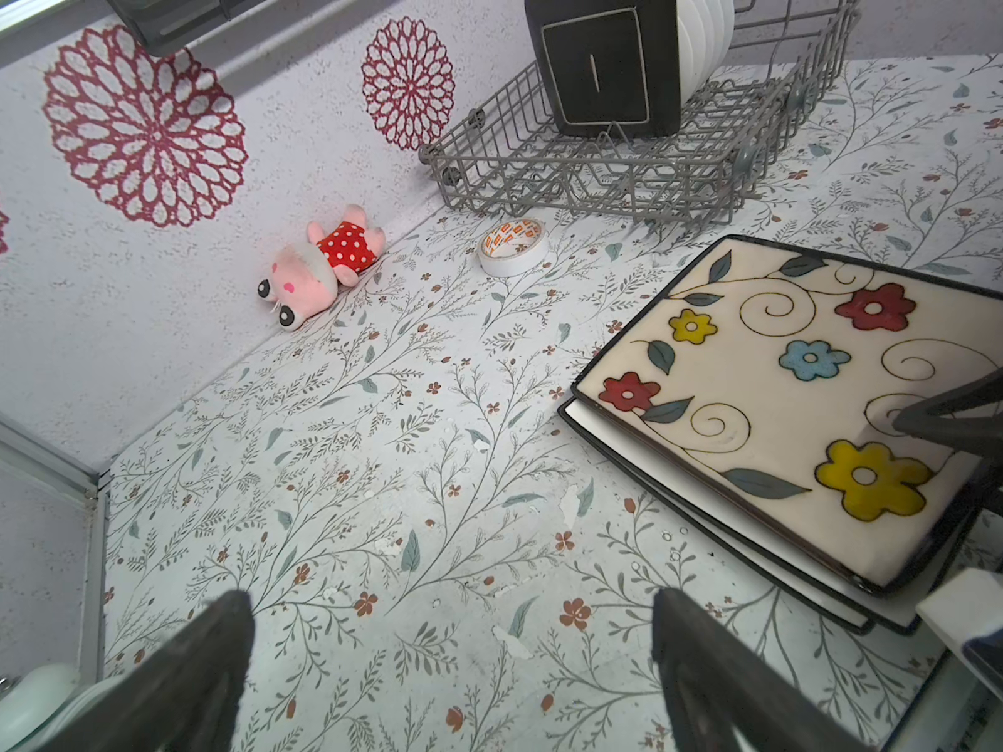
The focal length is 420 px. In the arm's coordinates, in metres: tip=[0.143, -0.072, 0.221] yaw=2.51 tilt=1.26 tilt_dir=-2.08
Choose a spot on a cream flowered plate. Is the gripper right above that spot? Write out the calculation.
Cream flowered plate: at (763, 371)
Where the gripper would land: (588, 730)
Gap right in the image ≈ 0.169 m
Gap up in the image ≈ 0.181 m
Image right, in the arm's axes = (cos(yaw), sin(yaw)) = (cos(2.51), sin(2.51)) = (-0.807, 0.590)
Image up, in the arm's axes = (-sin(yaw), cos(yaw)) = (-0.590, -0.807)
Move = gap right · image right + gap up · image up = 0.169 · (-0.807, 0.590) + 0.181 · (-0.590, -0.807) = (-0.243, -0.046) m
Goal = tip + move = (0.143, -0.072) + (-0.243, -0.046) = (-0.100, -0.118) m
Distance to move = √((-0.243)² + (-0.046)²) = 0.247 m
Lined up (within 0.02 m)? 0.247 ≥ 0.02, so no
